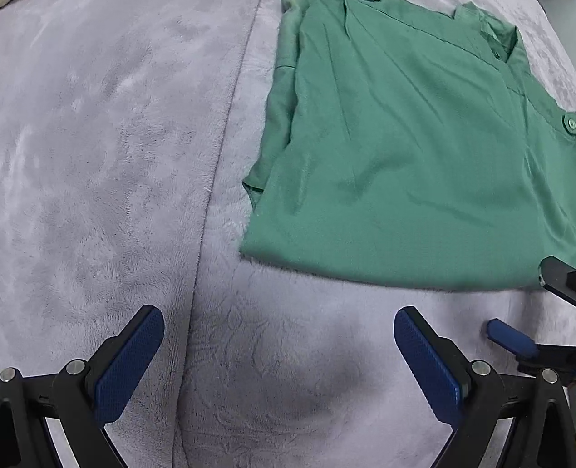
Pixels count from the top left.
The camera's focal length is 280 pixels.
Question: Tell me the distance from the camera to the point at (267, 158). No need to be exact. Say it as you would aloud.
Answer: sixteen centimetres

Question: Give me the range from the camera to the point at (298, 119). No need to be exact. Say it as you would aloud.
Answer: sixteen centimetres

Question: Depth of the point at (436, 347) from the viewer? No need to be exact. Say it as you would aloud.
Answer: eight centimetres

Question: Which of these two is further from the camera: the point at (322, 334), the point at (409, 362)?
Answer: the point at (322, 334)

